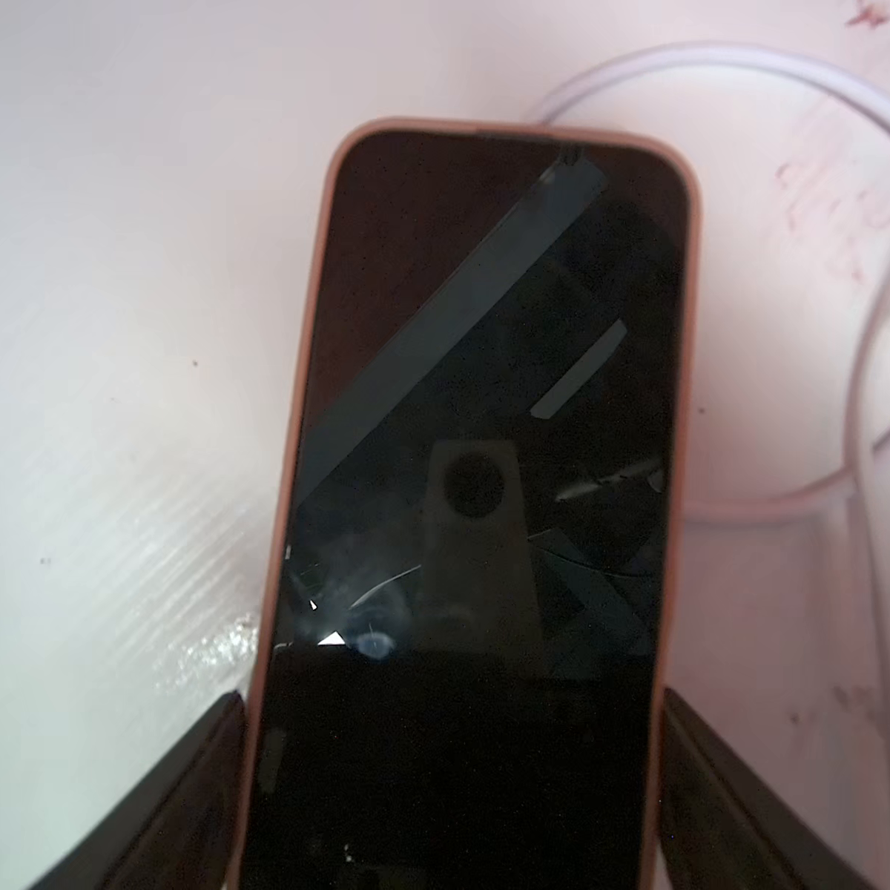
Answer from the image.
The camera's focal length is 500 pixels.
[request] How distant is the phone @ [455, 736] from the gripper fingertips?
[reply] about 1.0 cm
